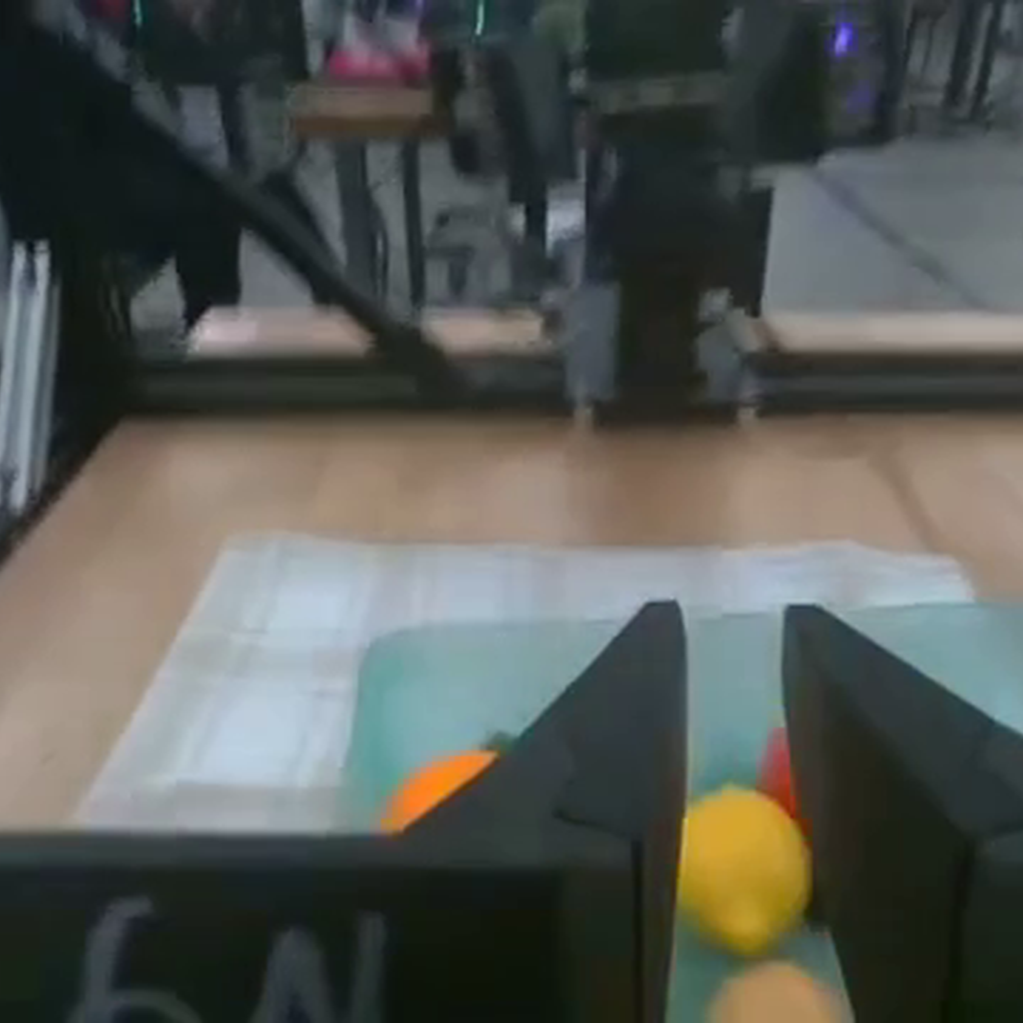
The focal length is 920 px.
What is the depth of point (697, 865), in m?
0.274
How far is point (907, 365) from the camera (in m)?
0.656
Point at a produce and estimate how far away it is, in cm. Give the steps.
Position in the image: (743, 856)
Endpoints: (738, 955), (753, 791)
Apparent span = √((753 − 738)² + (955 − 791)²) = 165 px
Physical span ≈ 4.7 cm
Distance = focal length × physical span ÷ apparent span = 920 × 4.7 ÷ 165 = 26.2 cm
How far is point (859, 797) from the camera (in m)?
0.076
